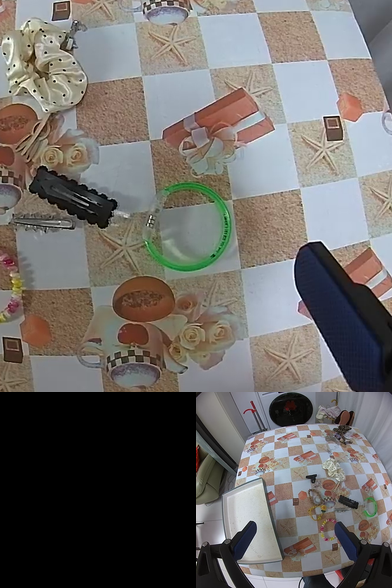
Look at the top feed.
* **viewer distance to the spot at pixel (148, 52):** 33.3 centimeters
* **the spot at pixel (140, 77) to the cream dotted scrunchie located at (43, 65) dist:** 9.5 centimeters
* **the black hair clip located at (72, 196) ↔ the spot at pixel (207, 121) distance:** 14.0 centimeters
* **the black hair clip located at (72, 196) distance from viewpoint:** 30.4 centimeters
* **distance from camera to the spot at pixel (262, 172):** 33.0 centimeters
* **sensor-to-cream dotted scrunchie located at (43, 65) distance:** 29.7 centimeters
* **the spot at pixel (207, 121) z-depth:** 33.1 centimeters
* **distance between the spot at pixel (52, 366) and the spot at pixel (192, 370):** 12.7 centimeters
